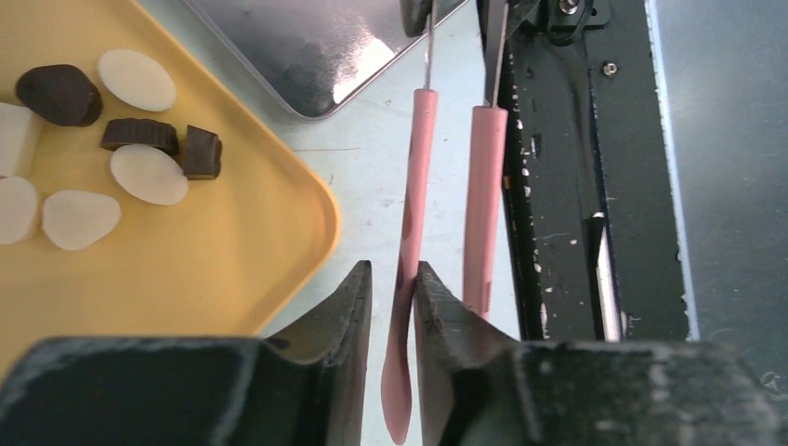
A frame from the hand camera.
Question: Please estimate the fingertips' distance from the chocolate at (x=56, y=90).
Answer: Estimated at 199 mm.

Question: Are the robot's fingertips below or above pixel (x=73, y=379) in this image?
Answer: In the image, the robot's fingertips are above pixel (x=73, y=379).

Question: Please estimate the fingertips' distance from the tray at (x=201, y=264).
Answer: Estimated at 139 mm.

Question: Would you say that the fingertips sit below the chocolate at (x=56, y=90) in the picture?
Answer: Yes.

